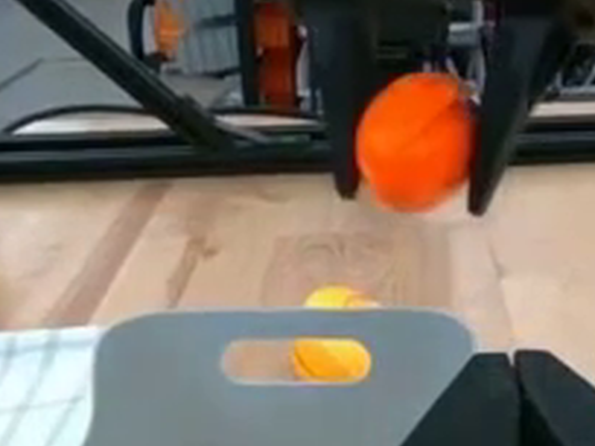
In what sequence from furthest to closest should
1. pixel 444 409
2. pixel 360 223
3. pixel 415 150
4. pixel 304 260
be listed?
pixel 360 223, pixel 304 260, pixel 415 150, pixel 444 409

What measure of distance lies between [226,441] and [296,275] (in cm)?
20.8

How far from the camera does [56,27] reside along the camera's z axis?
28.43 inches

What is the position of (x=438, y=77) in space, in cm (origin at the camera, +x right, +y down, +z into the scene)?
(4.0, -4.0, 26.0)

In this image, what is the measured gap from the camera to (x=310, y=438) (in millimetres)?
370

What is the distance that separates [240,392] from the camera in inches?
14.57

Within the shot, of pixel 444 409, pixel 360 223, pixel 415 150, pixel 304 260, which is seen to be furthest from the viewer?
pixel 360 223

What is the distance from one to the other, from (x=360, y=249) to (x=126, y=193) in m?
0.214

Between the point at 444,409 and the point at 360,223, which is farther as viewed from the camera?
the point at 360,223

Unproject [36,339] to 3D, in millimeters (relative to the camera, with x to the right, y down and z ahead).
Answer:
(-127, 58, 488)

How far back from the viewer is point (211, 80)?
9.344 feet

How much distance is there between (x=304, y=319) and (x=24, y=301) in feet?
0.857

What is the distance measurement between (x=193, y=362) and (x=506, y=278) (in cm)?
24.0

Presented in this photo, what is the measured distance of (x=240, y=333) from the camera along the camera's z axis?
1.193 ft

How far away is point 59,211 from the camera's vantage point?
2.313 feet

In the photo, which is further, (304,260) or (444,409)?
(304,260)

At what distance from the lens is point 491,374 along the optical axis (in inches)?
3.71

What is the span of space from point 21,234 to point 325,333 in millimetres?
366

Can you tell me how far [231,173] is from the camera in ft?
2.460

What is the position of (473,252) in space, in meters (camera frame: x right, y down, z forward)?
(0.111, 0.018, 0.584)

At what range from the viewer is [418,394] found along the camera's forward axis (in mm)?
356

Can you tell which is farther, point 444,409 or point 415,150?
point 415,150

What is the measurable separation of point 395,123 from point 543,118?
1.904 feet
